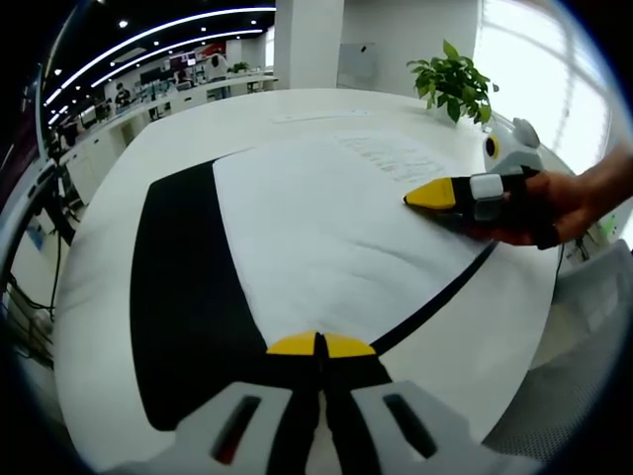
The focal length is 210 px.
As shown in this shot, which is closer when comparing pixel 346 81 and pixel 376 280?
pixel 376 280

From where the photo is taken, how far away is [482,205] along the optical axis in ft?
0.48

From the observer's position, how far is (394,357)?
0.11 metres

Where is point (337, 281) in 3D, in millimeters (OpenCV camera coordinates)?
(13, 31, 146)

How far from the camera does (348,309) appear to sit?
13.2 cm

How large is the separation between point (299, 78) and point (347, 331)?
295.4 centimetres

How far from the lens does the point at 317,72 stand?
2185 mm

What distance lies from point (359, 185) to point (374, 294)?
132 millimetres

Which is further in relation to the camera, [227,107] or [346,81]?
[346,81]

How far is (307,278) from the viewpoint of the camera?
0.15 metres

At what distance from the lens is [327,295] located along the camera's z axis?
0.14 metres

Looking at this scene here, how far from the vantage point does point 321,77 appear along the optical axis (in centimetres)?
227.6

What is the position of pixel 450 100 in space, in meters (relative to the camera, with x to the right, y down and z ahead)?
(0.500, -0.522, 0.545)

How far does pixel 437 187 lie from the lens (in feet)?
0.55

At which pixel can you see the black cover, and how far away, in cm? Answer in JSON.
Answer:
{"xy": [183, 298], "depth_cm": 13.0}

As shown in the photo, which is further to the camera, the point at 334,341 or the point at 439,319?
the point at 439,319

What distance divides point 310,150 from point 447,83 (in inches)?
28.75

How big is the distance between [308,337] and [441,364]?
0.10m
